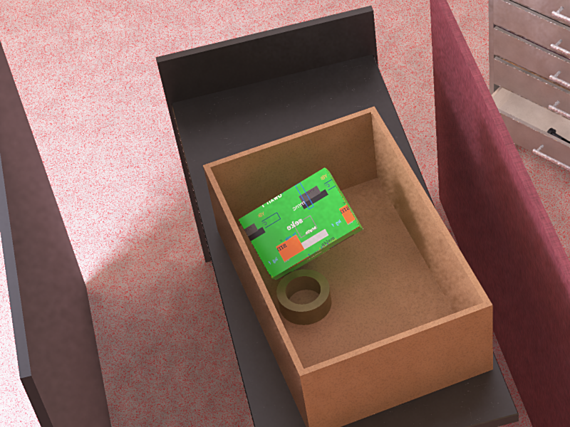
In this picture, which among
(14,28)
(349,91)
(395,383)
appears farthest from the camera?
(14,28)

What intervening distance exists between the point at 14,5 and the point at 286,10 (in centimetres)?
92.5

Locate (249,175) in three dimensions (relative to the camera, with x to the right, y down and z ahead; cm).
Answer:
(-7.9, -8.4, 322.2)

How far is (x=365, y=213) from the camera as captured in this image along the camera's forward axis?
331.4 cm

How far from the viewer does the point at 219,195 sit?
10.188 feet

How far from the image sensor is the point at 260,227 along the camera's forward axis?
312.2cm

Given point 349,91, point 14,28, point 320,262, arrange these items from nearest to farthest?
point 320,262 < point 349,91 < point 14,28

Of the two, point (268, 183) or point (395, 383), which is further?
point (268, 183)

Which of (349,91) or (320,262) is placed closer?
(320,262)

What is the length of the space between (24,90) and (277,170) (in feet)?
5.351

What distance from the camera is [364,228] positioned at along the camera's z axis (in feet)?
10.780

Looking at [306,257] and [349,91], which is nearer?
[306,257]

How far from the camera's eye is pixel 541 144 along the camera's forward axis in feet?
13.611

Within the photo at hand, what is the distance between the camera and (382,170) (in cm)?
329.9

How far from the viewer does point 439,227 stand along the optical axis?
9.789 feet

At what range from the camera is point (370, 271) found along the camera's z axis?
3.204 meters

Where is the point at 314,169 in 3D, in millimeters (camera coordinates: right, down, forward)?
(66, -100, 3282)

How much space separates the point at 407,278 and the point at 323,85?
644mm

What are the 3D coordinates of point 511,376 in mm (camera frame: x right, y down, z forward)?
(575, 416, 3735)

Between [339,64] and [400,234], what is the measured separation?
576mm

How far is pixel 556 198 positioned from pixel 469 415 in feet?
4.263

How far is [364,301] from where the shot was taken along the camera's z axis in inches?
124.13

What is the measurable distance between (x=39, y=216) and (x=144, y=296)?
81.3 centimetres
